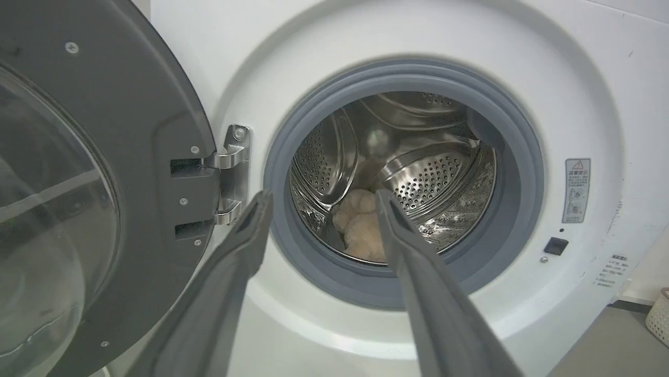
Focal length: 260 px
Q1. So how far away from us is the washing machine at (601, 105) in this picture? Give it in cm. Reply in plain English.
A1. The washing machine at (601, 105) sits 23.4 centimetres from the camera.

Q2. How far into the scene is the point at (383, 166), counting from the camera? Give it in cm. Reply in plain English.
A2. Measured from the camera, the point at (383, 166) is 68.3 centimetres away.

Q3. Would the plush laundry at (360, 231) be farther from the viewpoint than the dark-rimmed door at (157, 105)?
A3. Yep

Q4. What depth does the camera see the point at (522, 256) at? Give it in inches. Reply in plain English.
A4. Looking through the camera, the point at (522, 256) is about 12.5 inches away.

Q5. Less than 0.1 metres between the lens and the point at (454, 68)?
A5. Nope

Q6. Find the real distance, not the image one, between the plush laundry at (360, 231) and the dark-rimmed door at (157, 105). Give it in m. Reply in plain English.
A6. The Euclidean distance from the plush laundry at (360, 231) to the dark-rimmed door at (157, 105) measures 0.456 metres.

